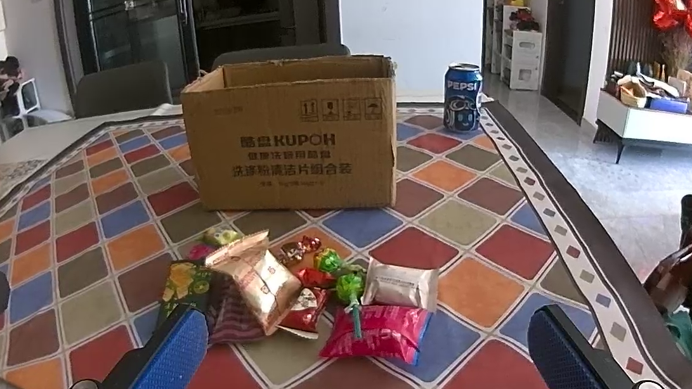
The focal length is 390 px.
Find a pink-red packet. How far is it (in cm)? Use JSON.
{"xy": [378, 331], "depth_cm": 25.8}
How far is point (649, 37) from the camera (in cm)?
201.5
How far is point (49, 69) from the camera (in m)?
1.578
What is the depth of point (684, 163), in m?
2.121
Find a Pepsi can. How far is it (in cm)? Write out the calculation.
Pixel: (462, 98)
Edges: (461, 132), (463, 63)
Size in pixels = √((463 − 461)² + (132 − 63)²) = 69 px
Actual size ≈ 11.4 cm
Depth = focal length × actual size / size in pixels = 390 × 11.4 / 69 = 64.4 cm
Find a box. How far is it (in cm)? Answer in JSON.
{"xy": [296, 135], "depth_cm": 39.5}
